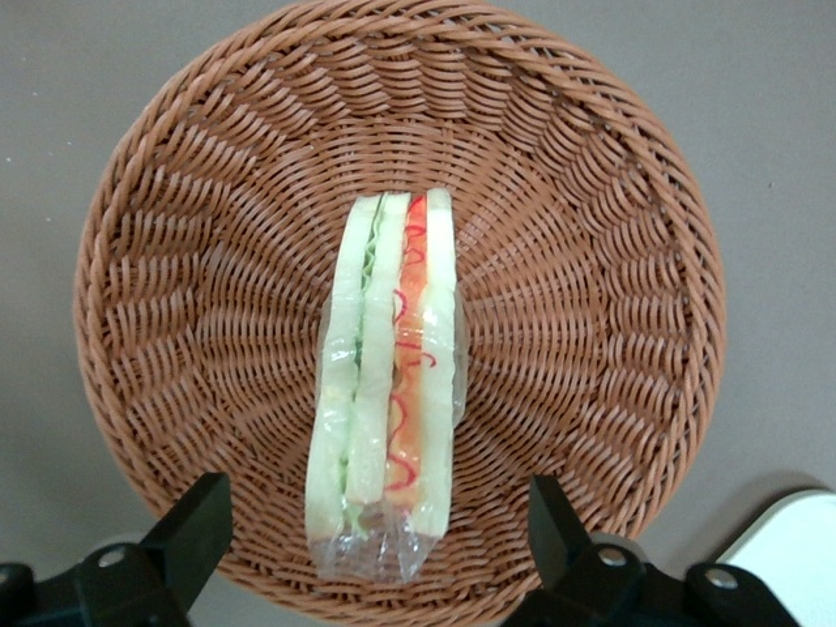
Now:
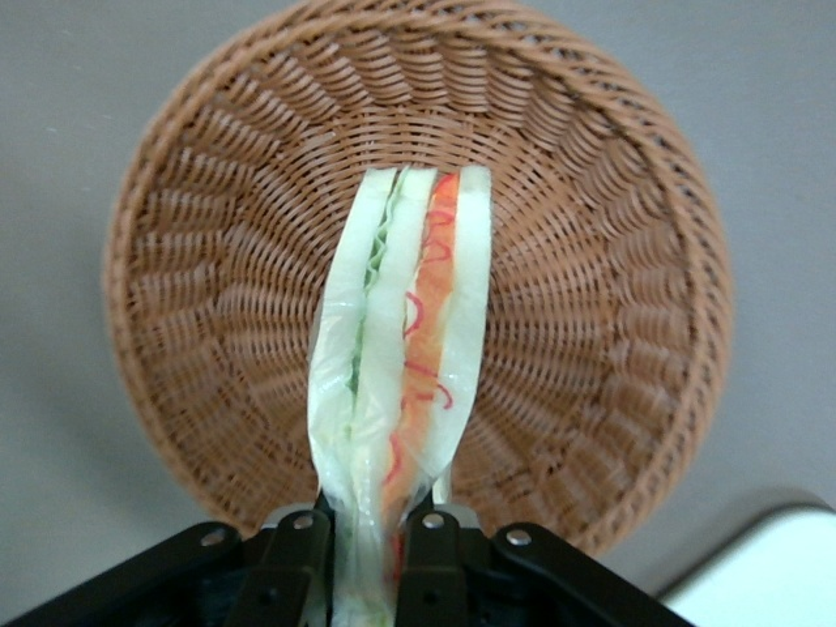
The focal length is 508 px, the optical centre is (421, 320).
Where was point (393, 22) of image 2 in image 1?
[371, 29]
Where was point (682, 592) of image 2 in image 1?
hidden
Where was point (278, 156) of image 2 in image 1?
[255, 172]
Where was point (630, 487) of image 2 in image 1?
[640, 482]
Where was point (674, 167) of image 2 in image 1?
[656, 156]
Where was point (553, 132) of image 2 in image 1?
[533, 132]
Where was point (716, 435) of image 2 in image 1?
[713, 425]
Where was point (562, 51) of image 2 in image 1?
[539, 50]
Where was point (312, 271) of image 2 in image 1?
[297, 288]
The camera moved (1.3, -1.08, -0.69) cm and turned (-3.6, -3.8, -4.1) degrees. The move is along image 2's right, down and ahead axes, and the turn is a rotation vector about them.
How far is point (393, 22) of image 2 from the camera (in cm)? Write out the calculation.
Same point in image 1: (371, 29)
Lens distortion: small
Without the rotation = (371, 29) rotated by (3.6, 3.8, 4.1) degrees = (426, -16)
Shift in y = -16 - 22 = -38 px
Pixels from centre = -16 - 320 = -336 px
Depth = (focal length * move down - pixels from centre * move ahead) / shift = (508 * (-1.08) - (-336) * (-0.69)) / (-38) = (-548.64 - 231.84) / (-38) = -780.48 / (-38) = 20.5 cm
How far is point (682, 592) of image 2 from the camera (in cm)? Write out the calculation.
Same point in image 1: hidden, so can't triangulate
Estimated depth ≈ 30.5 cm
